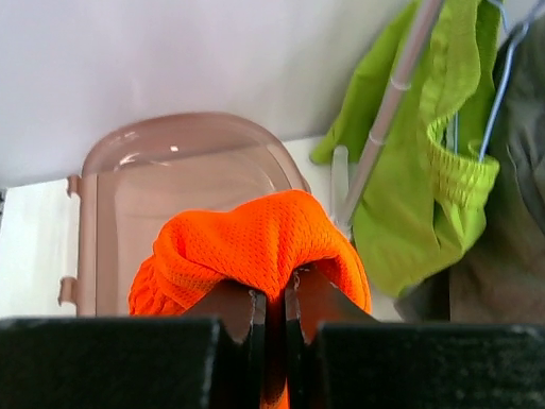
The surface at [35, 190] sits 78.9 centimeters from the camera.
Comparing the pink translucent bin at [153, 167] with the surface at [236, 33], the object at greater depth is the pink translucent bin at [153, 167].
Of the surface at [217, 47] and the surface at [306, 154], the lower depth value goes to the surface at [217, 47].
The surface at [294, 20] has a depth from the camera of 62.8 centimeters.
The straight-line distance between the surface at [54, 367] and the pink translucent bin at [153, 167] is 79.1 centimeters.
